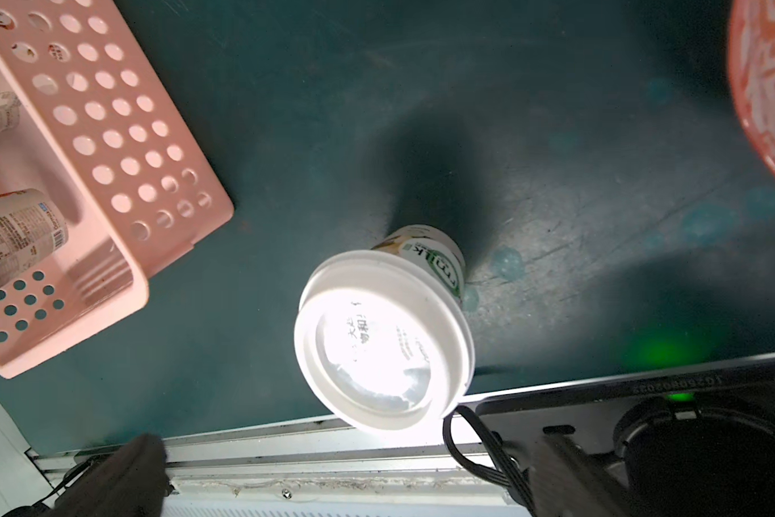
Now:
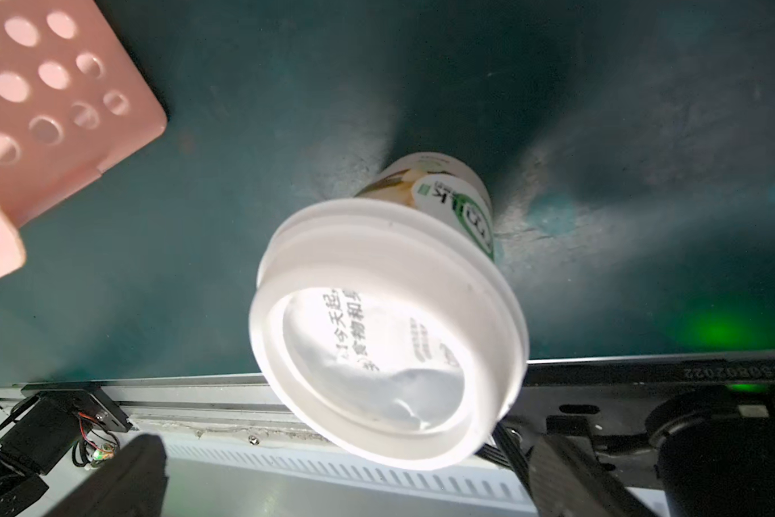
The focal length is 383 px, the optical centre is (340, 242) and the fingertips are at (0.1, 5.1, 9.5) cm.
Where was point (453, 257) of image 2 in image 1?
[414, 281]
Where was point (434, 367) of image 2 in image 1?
[416, 365]
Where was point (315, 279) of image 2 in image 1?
[334, 298]
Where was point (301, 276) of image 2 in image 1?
[326, 296]
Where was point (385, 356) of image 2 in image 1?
[383, 356]
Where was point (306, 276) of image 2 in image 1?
[329, 296]
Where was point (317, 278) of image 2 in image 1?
[335, 296]
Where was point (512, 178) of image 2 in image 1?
[476, 241]
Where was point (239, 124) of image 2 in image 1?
[285, 211]
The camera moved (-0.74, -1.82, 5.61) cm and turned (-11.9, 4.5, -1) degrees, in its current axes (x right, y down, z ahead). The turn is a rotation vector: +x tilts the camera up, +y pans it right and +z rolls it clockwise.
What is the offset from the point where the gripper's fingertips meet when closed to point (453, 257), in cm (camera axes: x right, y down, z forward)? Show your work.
Match in image 1: (414, 281)
Lens distortion: small
With the camera's turn undone = (414, 281) rotated by (11.9, -4.5, 1) degrees = (383, 202)
Disparity in x = 383 − 453 = -70 px
Pixels from centre = 383 − 340 = 43 px
Depth = (focal length × move right − pixels from centre × move ahead) / disparity = (383 × (-0.74) − 43 × 5.61) / (-70) = (-283.42 − 241.23) / (-70) = -524.65 / (-70) = 7.5 cm
Right of the camera = (x − centre x) × depth / focal length = (453 − 340) × 7.5 / 383 = 2.2 cm
Down from the camera = (y − centre y) × depth / focal length = (257 − 242) × 7.5 / 383 = 0.3 cm
From the fingertips = (right, down, depth) − fingertips = (2.2, 0.3, 7.5) − (0.1, 5.1, 9.5) = (2.1, -4.8, -2.0) cm
Would closing now pinch that exact spot? no
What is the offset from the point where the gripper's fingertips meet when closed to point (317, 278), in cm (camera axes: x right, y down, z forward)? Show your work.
Match in image 1: (335, 296)
Lens distortion: small
With the camera's turn undone = (335, 296) rotated by (11.9, -4.5, 1) degrees = (305, 216)
Disparity in y = 216 − 278 = -62 px
Pixels from centre = 216 − 242 = -26 px
Depth = (focal length × move down − pixels from centre × move ahead) / disparity = (383 × (-1.82) − (-26) × 5.61) / (-62) = (-697.06 − (-145.86)) / (-62) = -551.2 / (-62) = 8.9 cm
Right of the camera = (x − centre x) × depth / focal length = (317 − 340) × 8.9 / 383 = -0.5 cm
Down from the camera = (y − centre y) × depth / focal length = (278 − 242) × 8.9 / 383 = 0.8 cm
From the fingertips = (right, down, depth) − fingertips = (-0.5, 0.8, 8.9) − (0.1, 5.1, 9.5) = (-0.6, -4.3, -0.6) cm
Would closing now pinch that exact spot? no
